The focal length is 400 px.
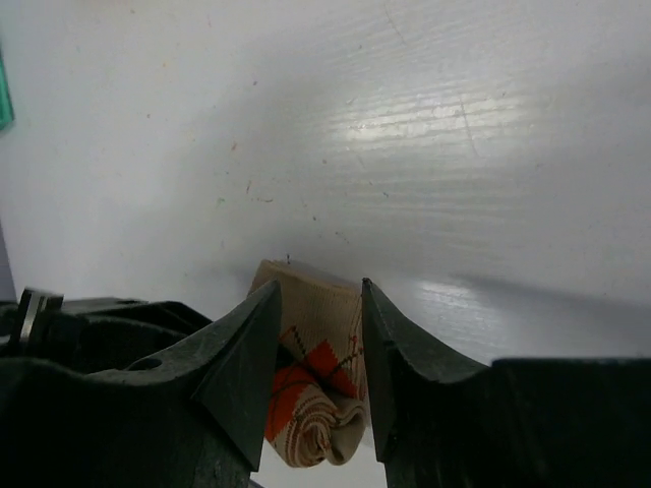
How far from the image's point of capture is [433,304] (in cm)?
18.2

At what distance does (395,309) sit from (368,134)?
0.331 ft

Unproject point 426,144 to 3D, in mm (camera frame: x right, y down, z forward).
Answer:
(40, -41, 170)

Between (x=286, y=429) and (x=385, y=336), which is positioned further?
(x=286, y=429)

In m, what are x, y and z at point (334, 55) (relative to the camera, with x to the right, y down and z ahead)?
(0.000, -0.089, 0.190)

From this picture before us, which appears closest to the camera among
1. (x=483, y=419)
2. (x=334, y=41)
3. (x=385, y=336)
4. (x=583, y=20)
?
(x=483, y=419)

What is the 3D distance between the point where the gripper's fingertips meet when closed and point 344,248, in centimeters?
6.2

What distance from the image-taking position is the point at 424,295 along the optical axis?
184 millimetres

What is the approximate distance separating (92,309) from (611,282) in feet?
0.650

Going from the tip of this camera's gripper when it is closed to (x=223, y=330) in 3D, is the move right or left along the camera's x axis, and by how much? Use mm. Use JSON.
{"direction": "left", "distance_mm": 22}

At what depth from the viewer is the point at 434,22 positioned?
0.159 metres

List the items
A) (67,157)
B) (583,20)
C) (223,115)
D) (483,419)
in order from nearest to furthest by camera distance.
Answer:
(483,419) < (583,20) < (223,115) < (67,157)

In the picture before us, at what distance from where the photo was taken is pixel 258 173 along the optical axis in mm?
238

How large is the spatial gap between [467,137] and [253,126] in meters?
0.127

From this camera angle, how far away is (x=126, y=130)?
0.328m

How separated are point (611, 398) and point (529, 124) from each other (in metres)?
0.135

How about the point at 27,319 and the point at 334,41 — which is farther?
the point at 334,41

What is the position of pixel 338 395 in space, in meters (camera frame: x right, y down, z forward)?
(0.002, 0.078, 0.202)

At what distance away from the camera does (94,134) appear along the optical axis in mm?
368

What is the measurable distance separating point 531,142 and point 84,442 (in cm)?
15.4

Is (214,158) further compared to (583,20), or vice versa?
(214,158)

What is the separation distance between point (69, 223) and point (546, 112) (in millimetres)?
483

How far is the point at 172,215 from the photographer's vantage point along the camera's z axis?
0.307m

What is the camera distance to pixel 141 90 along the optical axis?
0.990 ft

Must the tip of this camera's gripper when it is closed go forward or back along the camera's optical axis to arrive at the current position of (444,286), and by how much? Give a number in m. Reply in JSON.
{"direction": "forward", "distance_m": 0.028}

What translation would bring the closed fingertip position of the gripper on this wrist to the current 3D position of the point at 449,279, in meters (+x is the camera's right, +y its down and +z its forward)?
(0.056, -0.002, 0.026)

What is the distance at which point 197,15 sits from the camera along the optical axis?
0.247 m
